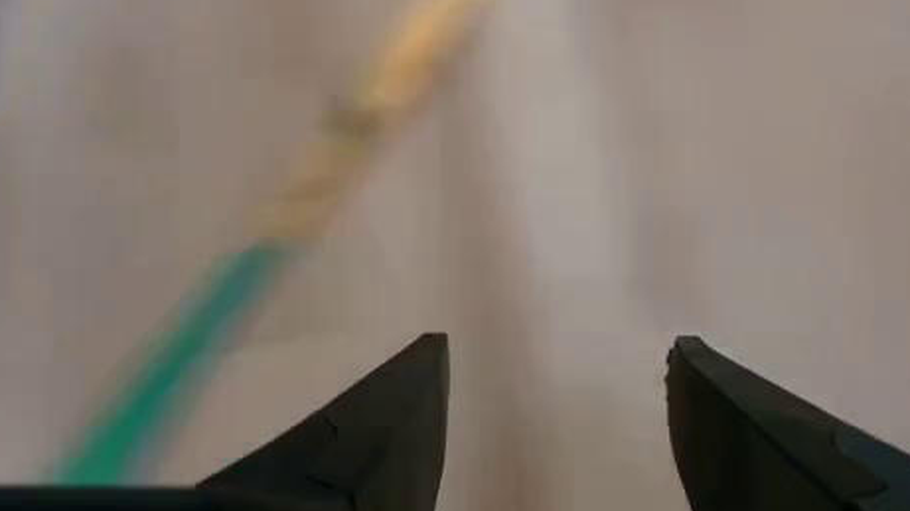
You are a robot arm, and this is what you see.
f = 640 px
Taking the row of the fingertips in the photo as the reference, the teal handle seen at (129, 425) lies below it.
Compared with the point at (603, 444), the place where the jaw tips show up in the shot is higher.
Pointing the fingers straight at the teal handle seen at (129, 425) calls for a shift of 0.119 m left and 0.057 m down.
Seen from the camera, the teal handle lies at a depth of 0.184 m.
